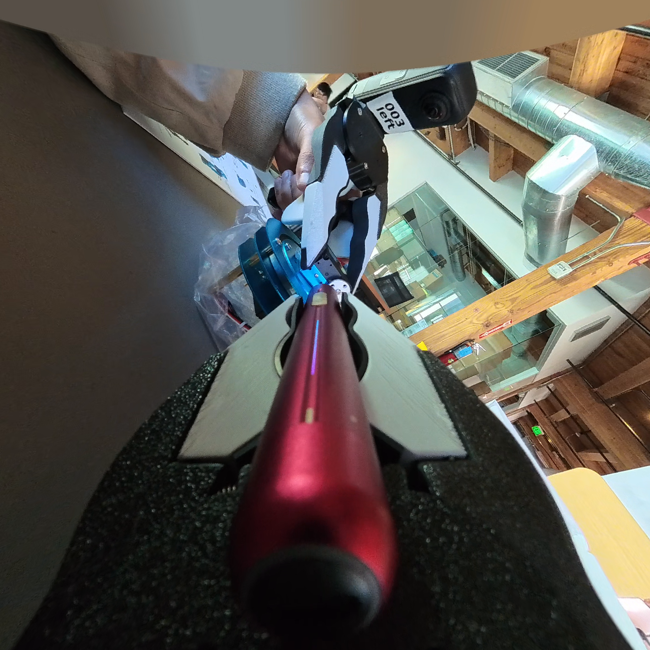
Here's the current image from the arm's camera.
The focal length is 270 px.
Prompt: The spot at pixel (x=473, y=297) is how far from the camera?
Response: 168.3 in

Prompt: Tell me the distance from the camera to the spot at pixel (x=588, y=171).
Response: 89.4 in

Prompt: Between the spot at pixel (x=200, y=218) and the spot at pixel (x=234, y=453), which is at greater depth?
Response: the spot at pixel (x=200, y=218)

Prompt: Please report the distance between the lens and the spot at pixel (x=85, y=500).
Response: 3.9 in

